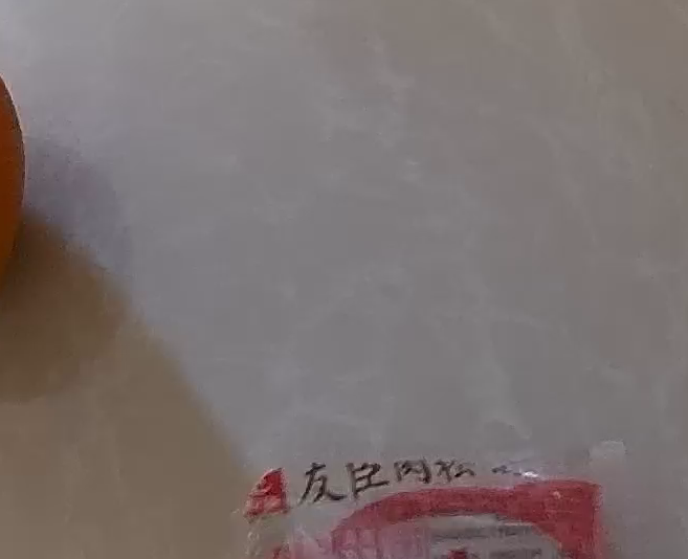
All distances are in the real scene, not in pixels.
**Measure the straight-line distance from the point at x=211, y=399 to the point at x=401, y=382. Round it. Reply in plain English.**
It's about 4 centimeters.

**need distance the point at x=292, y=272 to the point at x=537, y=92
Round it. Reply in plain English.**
Looks like 6 centimeters.

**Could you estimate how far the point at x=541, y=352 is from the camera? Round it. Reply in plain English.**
Somewhere near 15 centimeters.

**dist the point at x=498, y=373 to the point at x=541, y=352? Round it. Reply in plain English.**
They're about 1 centimeter apart.

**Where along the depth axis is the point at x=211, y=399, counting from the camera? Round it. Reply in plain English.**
Estimated at 15 centimeters.

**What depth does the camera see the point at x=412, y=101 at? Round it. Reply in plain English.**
The point at x=412, y=101 sits about 16 centimeters away.

